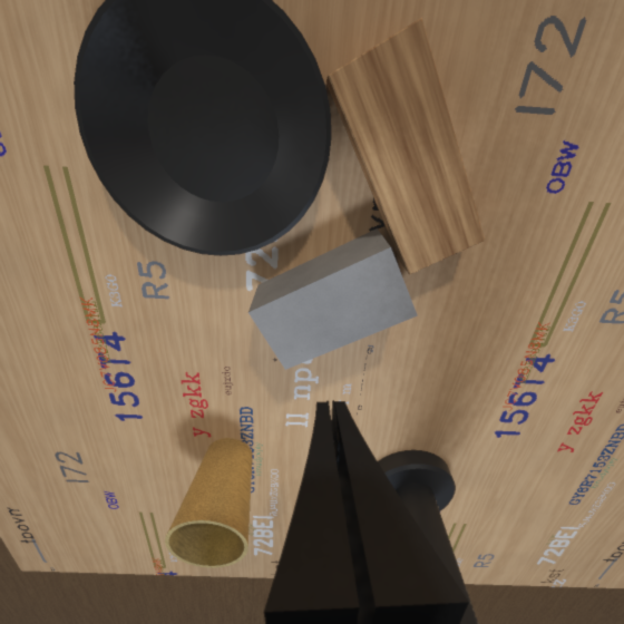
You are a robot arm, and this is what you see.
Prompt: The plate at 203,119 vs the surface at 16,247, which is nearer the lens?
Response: plate at 203,119

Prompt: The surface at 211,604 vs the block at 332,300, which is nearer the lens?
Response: block at 332,300

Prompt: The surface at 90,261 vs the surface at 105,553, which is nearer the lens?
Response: surface at 90,261

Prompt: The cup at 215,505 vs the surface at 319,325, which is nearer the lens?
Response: surface at 319,325

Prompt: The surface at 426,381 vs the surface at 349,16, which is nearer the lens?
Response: surface at 349,16

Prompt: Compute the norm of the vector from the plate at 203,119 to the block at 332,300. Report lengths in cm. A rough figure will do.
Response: 14

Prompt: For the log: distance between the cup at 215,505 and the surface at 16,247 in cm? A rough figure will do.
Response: 25

